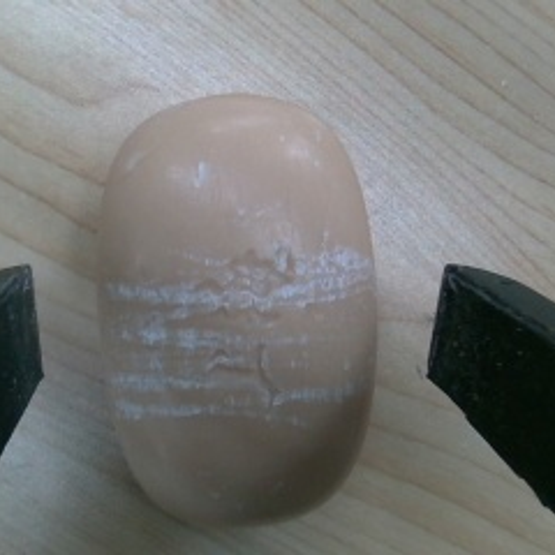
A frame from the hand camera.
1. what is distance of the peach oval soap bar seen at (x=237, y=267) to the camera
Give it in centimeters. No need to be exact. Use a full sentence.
Relative to the camera, the peach oval soap bar seen at (x=237, y=267) sits at a depth of 9 centimeters.
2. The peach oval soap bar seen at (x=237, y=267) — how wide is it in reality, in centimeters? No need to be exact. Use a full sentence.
The estimated width of the peach oval soap bar seen at (x=237, y=267) is 5 centimeters.
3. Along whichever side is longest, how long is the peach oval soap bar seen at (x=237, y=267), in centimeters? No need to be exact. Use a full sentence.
Tip to tip, the peach oval soap bar seen at (x=237, y=267) measures about 9 centimeters.
